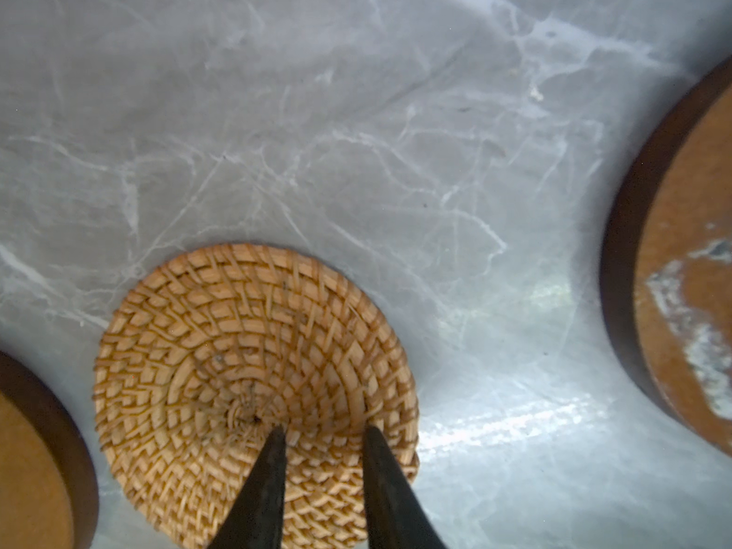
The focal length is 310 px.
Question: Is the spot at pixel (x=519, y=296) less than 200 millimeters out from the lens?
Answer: yep

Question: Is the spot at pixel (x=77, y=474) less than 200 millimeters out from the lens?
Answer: yep

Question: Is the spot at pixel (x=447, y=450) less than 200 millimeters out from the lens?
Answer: yep

